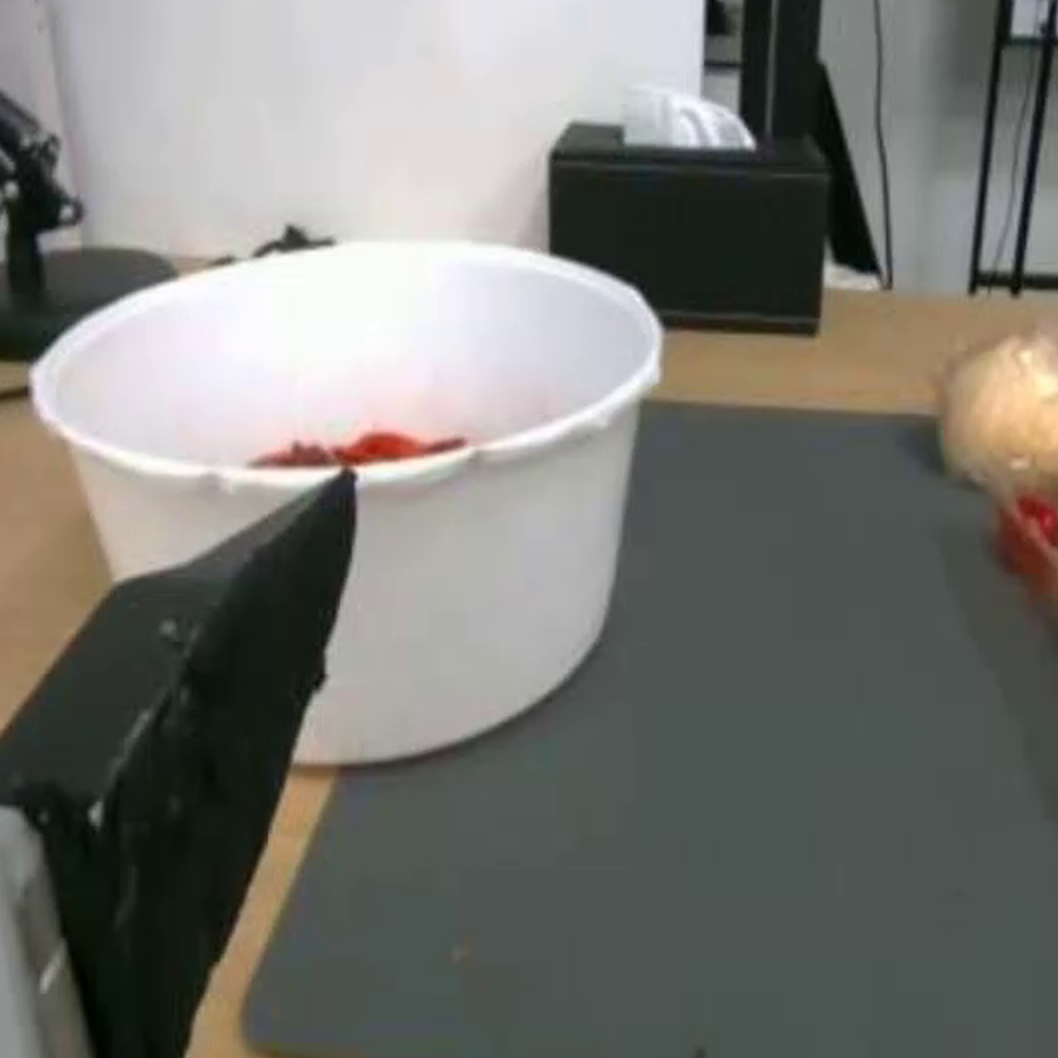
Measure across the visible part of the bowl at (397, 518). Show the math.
Actual span ≈ 22.2 cm
Opposite edges: (309, 253), (470, 735)
Span in pixels = sqrt((470 - 309)^2 + (735 - 253)^2) = 508 px
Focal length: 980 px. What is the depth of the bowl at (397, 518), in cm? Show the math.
Distance from the camera = focal length * actual span / span in pixels = 980 * 22.2 / 508 = 42.8 cm
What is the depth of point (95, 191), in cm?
84.2
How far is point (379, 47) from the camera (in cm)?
79.1
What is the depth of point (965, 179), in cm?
297.1
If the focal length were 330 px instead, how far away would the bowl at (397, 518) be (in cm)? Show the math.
Distance from the camera = focal length * actual span / span in pixels = 330 * 22.2 / 508 = 14.4 cm
